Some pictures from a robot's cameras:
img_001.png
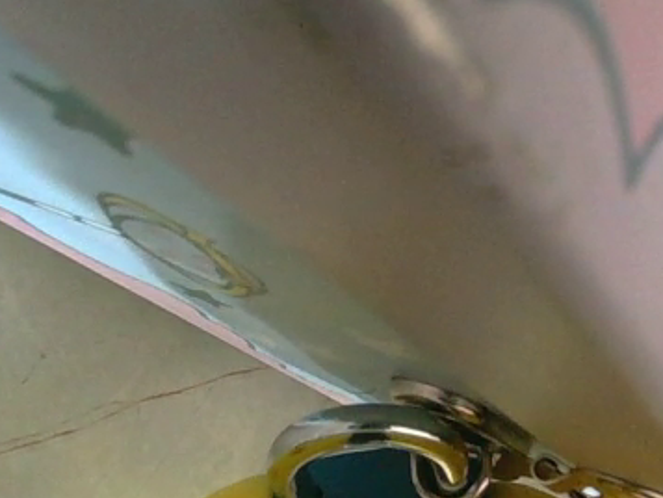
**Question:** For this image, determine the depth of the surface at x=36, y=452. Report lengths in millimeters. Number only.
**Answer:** 100

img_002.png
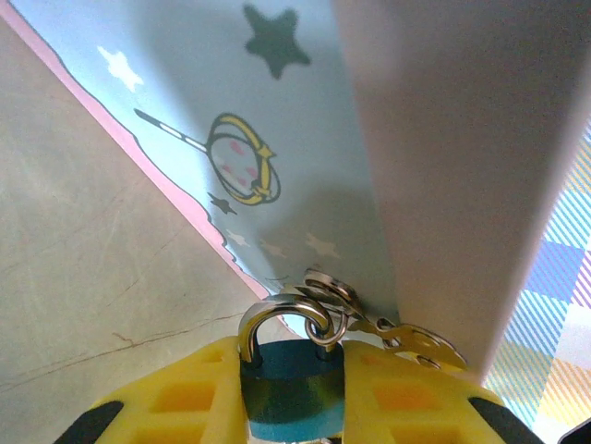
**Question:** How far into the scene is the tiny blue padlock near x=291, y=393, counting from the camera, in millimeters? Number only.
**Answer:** 75

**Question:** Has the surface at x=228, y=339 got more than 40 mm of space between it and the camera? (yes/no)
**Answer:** Yes

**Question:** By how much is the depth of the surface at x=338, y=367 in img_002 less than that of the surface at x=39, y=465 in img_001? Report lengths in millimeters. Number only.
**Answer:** 23

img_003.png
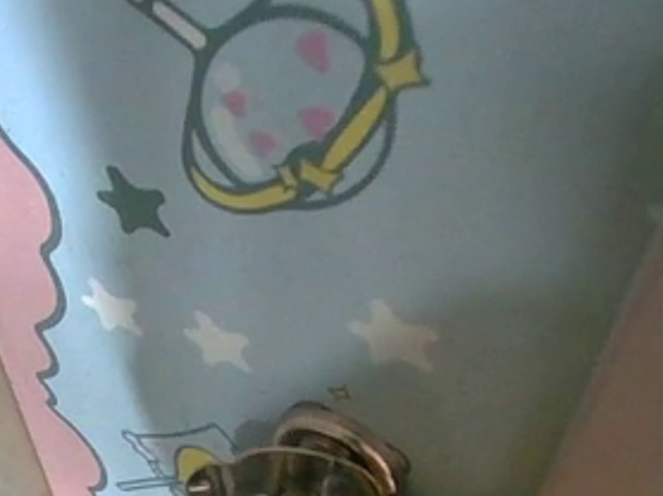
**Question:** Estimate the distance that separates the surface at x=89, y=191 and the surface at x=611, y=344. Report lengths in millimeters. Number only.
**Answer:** 39

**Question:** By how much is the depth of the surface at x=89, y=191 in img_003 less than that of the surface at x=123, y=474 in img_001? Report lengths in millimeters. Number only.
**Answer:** 40

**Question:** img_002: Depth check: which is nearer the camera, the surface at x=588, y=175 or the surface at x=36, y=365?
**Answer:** surface at x=36, y=365

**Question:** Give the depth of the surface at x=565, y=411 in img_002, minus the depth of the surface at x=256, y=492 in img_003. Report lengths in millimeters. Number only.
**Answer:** 455

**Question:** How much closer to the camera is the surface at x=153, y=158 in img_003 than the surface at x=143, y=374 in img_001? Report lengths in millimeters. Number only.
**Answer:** 46

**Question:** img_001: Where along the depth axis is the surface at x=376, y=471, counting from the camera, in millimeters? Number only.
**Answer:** 80

